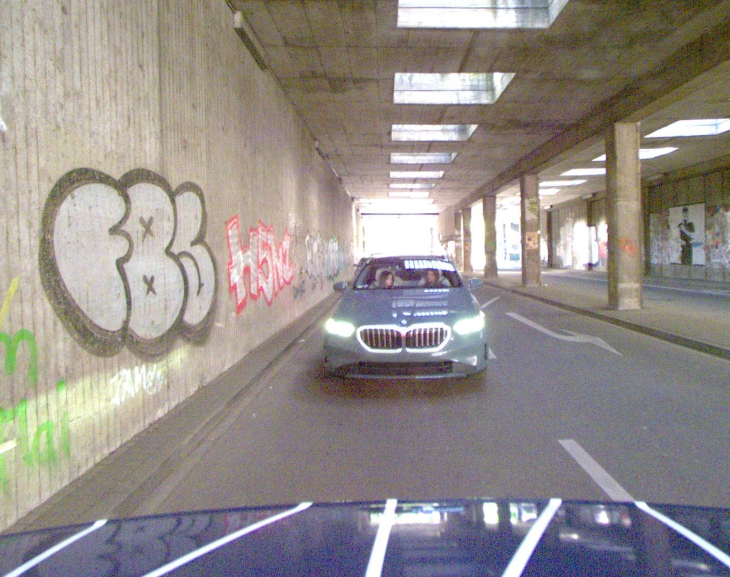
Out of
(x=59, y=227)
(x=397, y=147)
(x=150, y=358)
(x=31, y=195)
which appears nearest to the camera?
(x=31, y=195)

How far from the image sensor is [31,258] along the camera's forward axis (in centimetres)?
301

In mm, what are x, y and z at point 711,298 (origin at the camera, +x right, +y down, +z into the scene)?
(10809, 289, 14508)

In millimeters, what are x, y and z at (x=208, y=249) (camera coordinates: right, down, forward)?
(-1855, -475, 5908)

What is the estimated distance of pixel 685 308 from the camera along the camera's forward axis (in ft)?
39.1

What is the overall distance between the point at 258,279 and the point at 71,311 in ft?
15.2

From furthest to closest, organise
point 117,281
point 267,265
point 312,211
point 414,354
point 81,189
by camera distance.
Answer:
point 312,211, point 267,265, point 414,354, point 117,281, point 81,189

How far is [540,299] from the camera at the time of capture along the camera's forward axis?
45.8 feet

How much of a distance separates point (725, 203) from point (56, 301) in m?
22.4

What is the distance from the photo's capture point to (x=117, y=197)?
13.0 ft

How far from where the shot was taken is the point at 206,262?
5.81 m

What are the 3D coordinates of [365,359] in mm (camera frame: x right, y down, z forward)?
(18, 714, 5061)

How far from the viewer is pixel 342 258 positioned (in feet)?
74.4

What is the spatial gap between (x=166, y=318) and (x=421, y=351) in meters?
2.50

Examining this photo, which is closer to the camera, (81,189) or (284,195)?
(81,189)

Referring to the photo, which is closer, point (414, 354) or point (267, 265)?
point (414, 354)

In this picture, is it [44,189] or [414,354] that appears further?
[414,354]

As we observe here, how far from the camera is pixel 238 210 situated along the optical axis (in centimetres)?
694

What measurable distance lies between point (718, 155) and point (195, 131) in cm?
1932

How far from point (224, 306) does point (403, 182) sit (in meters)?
17.7

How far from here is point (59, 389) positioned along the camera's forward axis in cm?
329

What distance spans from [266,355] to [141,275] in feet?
12.6

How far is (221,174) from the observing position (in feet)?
20.5
